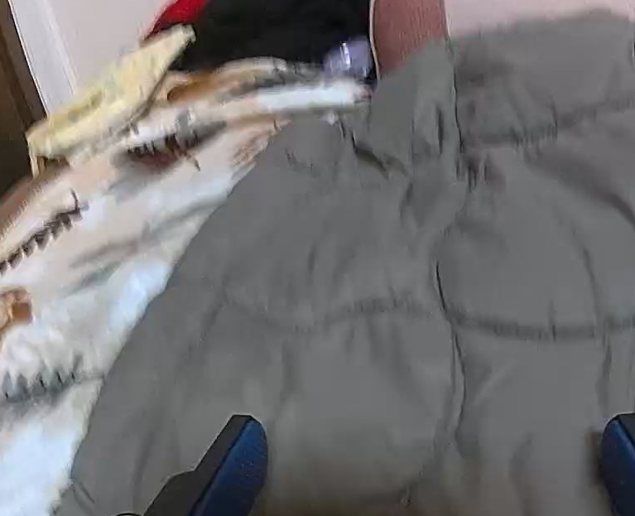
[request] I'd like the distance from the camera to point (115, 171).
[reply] 60.7 centimeters
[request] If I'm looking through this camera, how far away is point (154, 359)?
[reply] 17.6 centimeters
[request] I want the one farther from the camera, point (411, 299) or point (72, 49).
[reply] Point (72, 49)
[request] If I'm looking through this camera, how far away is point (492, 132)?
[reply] 19.6 centimeters
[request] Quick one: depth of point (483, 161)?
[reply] 18.6 centimeters
